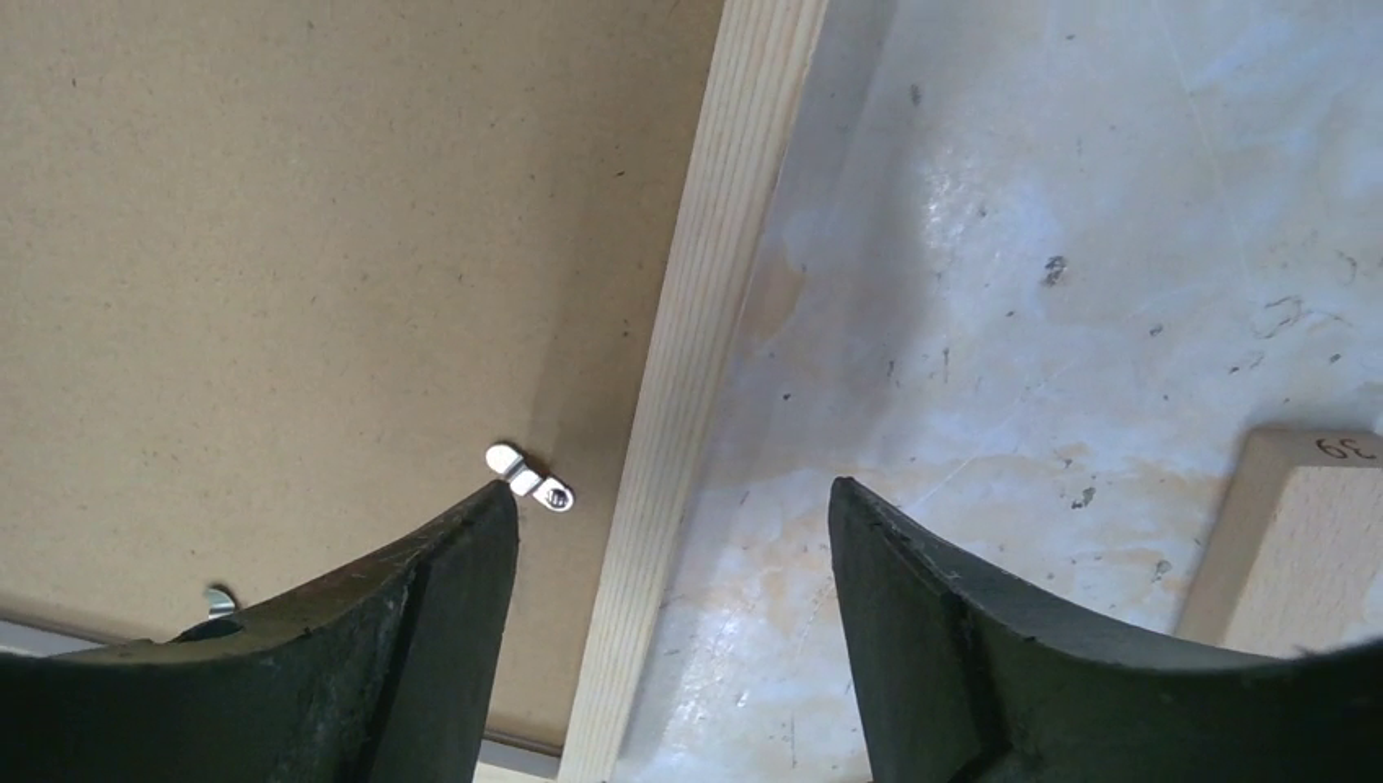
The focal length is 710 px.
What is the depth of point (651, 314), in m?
0.15
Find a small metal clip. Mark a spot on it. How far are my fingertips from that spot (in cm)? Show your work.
Where the fingertips would meet: pixel (673, 494), depth ≈ 14.9 cm
Small metal clip: pixel (555, 496), depth ≈ 17.5 cm
Ahead = object depth − fingertip depth = 17.5 − 14.9 = 2.6 cm
Right of the fingertips ≈ -3.0 cm
Down from the fingertips ≈ 0.4 cm
Straight-line distance = √(ahead² + right² + down²) = √(2.6² + (-3.0)² + 0.4²) = 4.0 cm
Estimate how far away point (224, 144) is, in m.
0.14
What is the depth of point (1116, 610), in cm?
17.5
